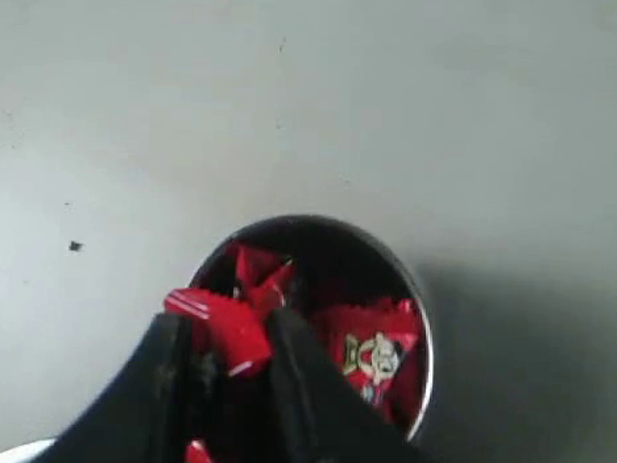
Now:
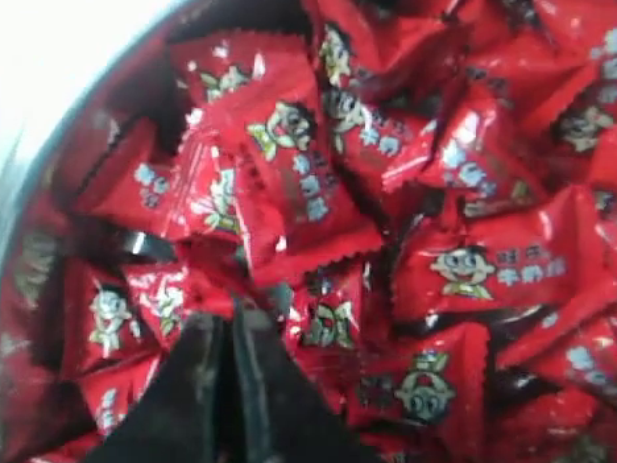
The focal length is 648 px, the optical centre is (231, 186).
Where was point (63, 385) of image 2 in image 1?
out of view
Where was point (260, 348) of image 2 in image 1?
on the gripper
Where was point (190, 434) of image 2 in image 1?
on the gripper
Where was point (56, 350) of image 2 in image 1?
out of view
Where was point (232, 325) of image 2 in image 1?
on the gripper
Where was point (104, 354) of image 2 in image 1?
out of view
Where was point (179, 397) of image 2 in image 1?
on the gripper
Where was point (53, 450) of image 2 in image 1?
out of view
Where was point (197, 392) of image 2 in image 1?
on the gripper
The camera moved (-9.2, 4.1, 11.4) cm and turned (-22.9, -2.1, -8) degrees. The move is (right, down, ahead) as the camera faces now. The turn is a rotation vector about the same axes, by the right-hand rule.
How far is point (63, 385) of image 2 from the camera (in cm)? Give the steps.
In image 1: out of view, so can't triangulate
Depth ~ 18.4 cm
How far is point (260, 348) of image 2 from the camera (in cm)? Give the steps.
In image 1: it moves with the camera, so can't triangulate
Depth ~ 9.9 cm
